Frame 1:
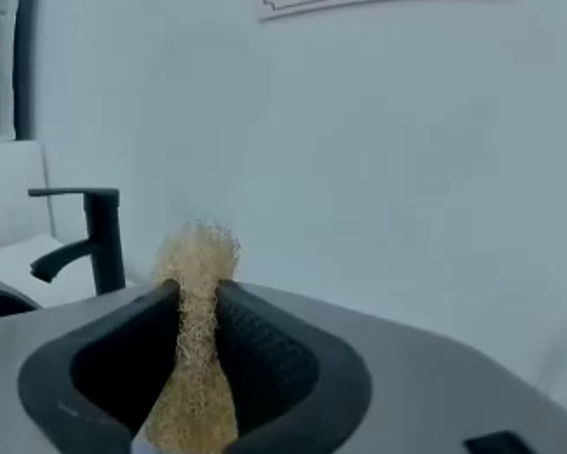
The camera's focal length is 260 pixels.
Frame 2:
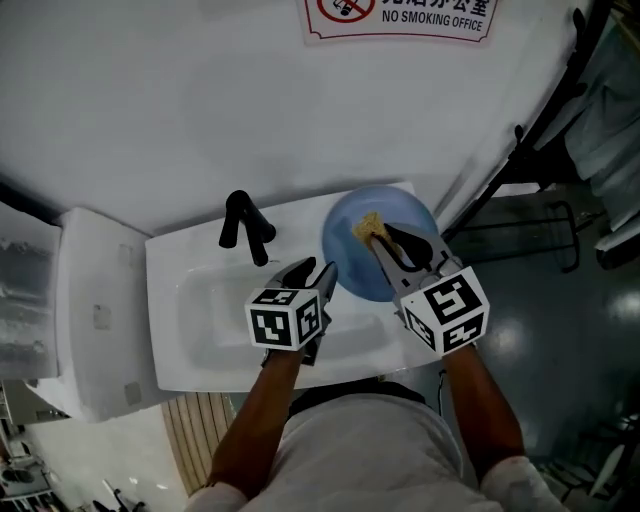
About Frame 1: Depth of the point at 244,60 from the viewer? It's about 251 mm away.
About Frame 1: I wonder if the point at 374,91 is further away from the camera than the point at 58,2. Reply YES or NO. NO.
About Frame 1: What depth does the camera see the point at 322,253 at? Roughly 292 mm from the viewpoint.
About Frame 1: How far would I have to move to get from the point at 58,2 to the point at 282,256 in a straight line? Approximately 711 mm.
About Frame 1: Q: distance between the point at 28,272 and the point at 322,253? Close to 487 mm.
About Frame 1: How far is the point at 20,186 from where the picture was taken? 408 mm or so.
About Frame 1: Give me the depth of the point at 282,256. Somewhere near 308 mm.
